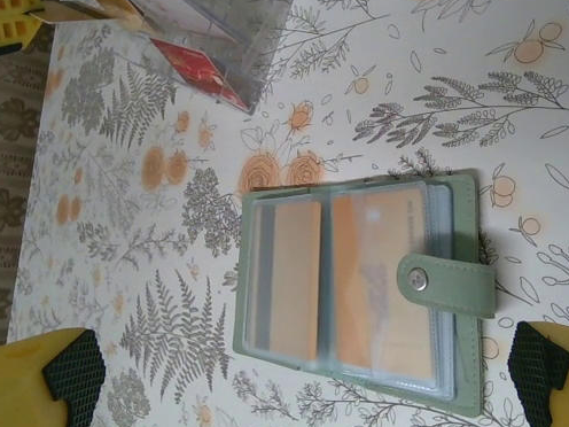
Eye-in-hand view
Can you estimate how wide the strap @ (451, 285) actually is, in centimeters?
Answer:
2.1 centimeters
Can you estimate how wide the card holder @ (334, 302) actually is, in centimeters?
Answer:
10.0 centimeters
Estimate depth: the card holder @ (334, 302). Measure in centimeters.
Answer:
23.4 centimeters
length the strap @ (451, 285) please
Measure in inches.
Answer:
1.6 inches
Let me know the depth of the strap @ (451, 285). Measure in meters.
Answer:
0.183 meters
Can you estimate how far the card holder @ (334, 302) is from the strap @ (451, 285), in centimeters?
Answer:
7.1 centimeters
